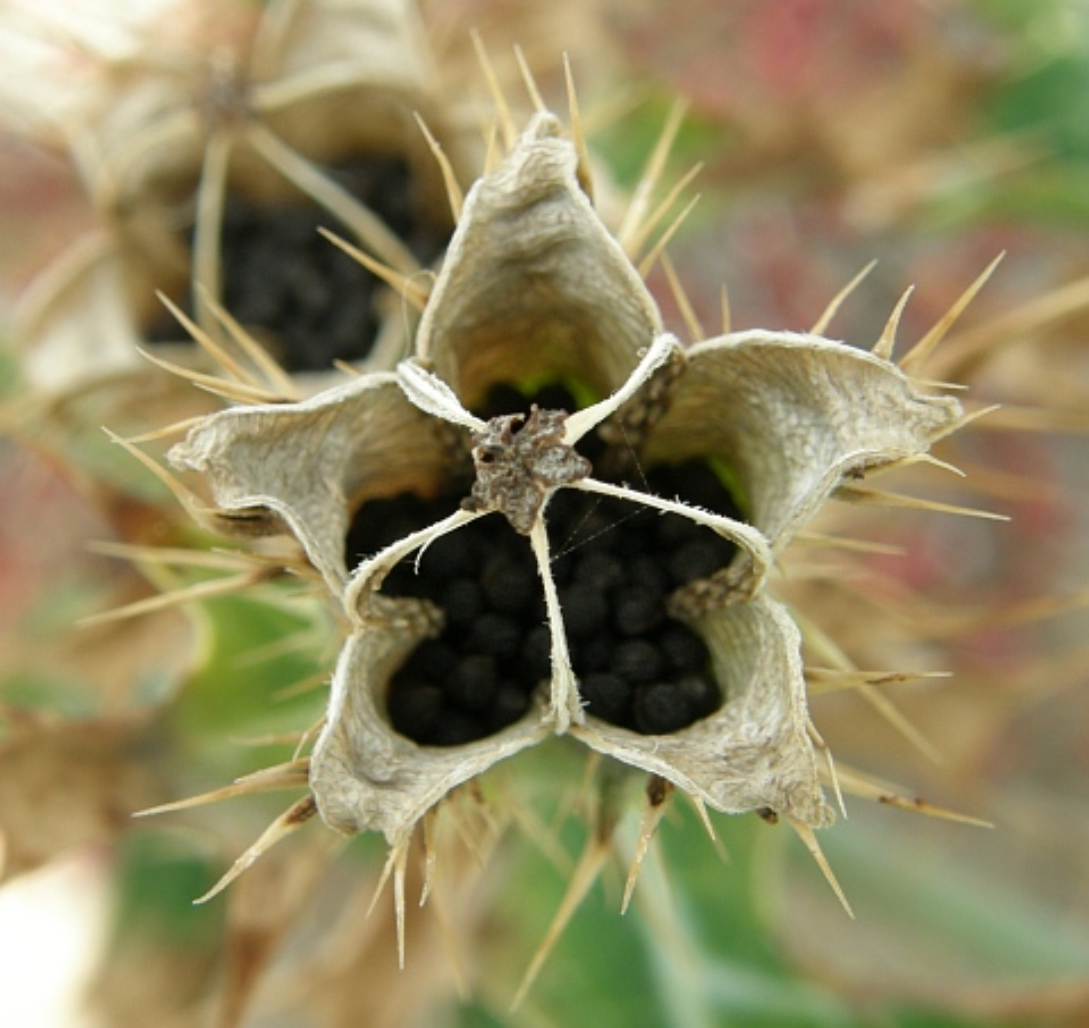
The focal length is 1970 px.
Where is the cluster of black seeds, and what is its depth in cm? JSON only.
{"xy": [593, 602], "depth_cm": 6.2}
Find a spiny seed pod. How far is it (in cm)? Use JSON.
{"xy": [518, 500], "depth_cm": 5.6}
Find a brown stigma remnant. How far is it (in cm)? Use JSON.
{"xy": [522, 466], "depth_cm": 5.6}
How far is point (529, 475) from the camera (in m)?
0.056
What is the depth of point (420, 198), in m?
0.090
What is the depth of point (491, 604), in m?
0.063
